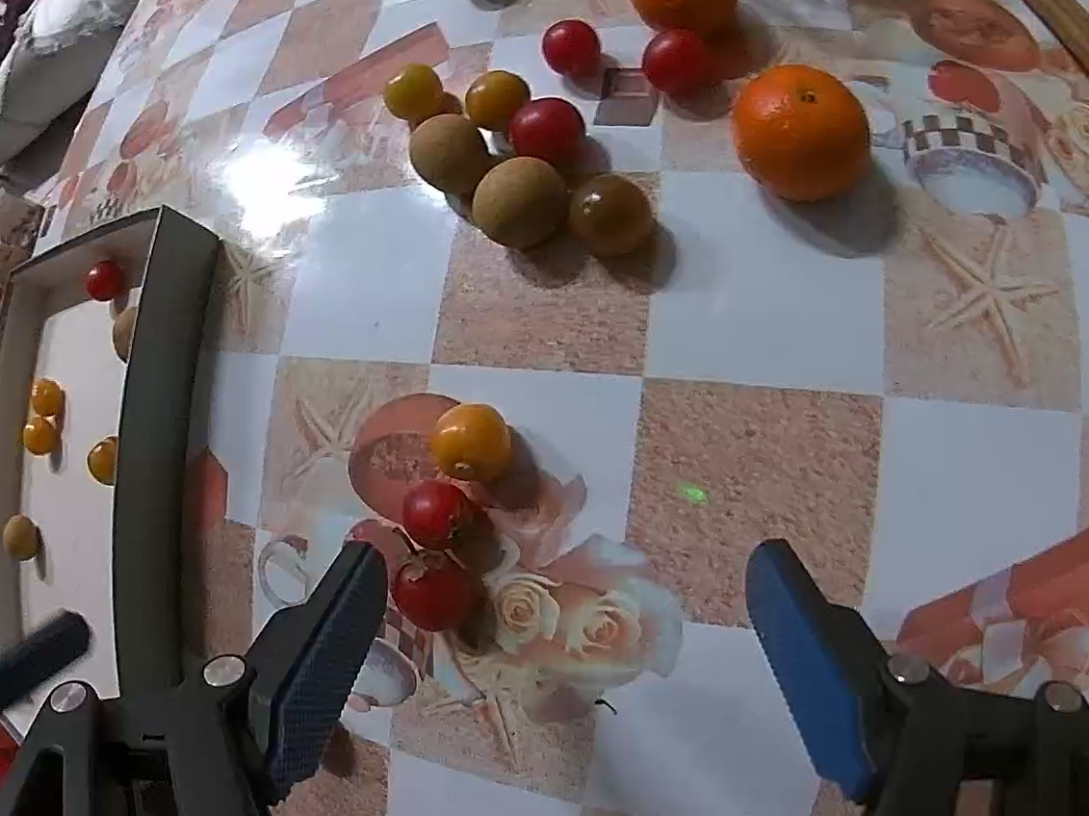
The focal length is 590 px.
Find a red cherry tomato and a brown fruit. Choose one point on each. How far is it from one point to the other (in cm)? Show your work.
Red cherry tomato: at (677, 60), depth ≈ 15.6 cm
Brown fruit: at (522, 199), depth ≈ 15.7 cm
Difference across the image ≈ 6.6 cm
Depth difference = 15.7 - 15.6 = 0.1 cm
Distance = √(difference across the image² + depth difference²) = √(6.6² + 0.1²) = 6.6 cm
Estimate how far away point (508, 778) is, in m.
0.152
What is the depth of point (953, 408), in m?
0.134
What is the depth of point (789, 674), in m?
0.089
